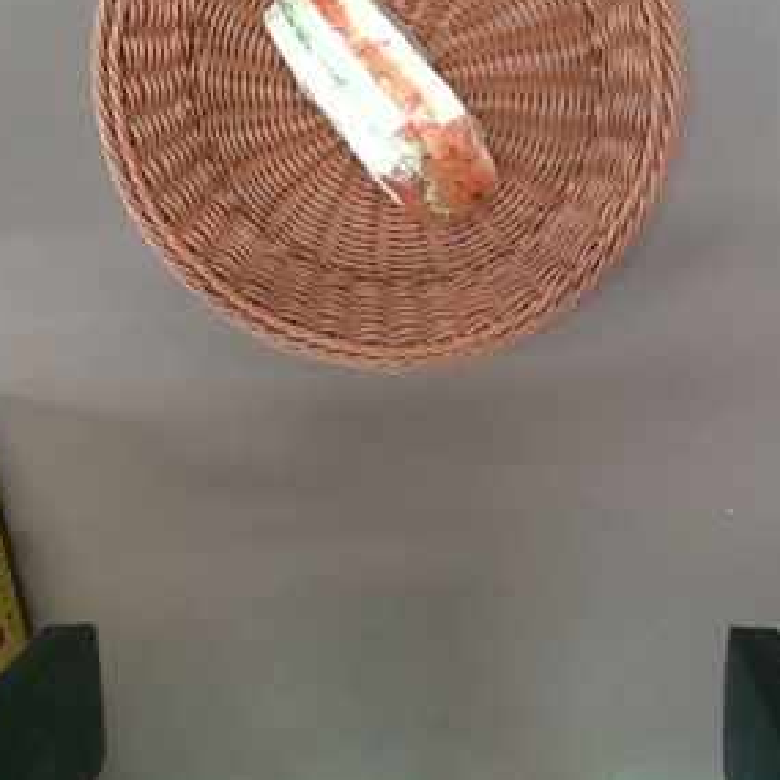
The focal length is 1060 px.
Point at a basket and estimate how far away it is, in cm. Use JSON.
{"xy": [151, 157], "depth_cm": 54.9}
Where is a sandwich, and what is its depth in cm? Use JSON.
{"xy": [384, 88], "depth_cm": 47.5}
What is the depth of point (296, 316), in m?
0.57
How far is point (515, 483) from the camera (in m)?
0.64
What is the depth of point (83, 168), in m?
0.60
